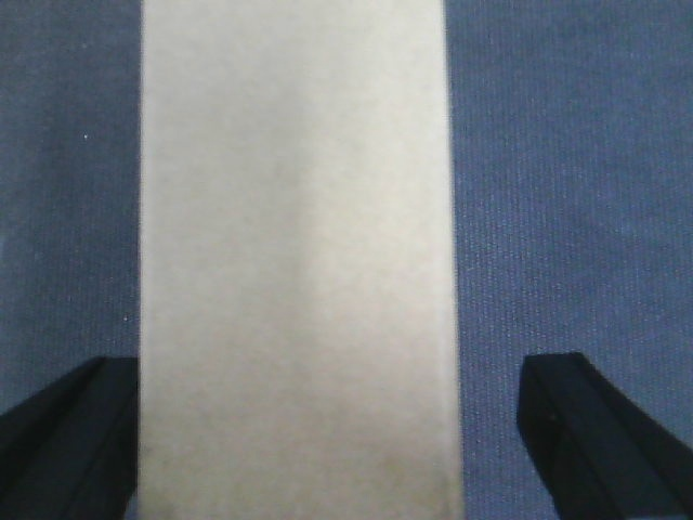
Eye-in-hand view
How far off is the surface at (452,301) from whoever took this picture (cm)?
approximately 8.6 cm
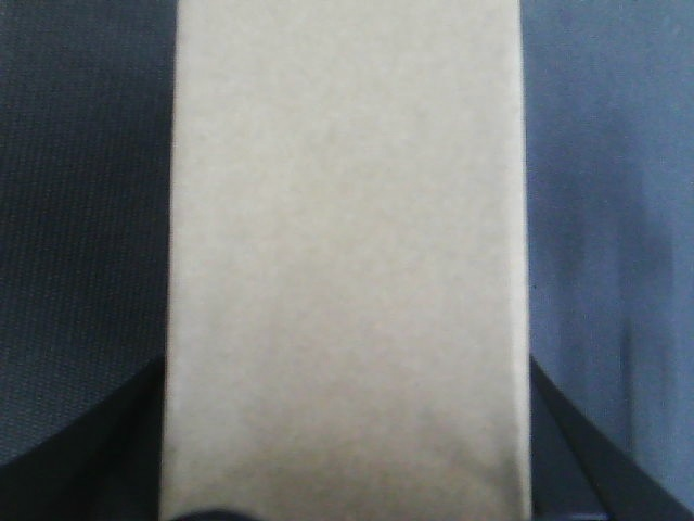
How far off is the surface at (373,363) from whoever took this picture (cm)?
approximately 7.6 cm
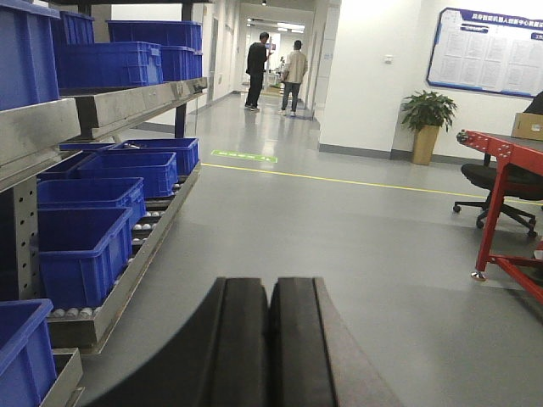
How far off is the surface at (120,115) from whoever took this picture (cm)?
approximately 104.2 cm
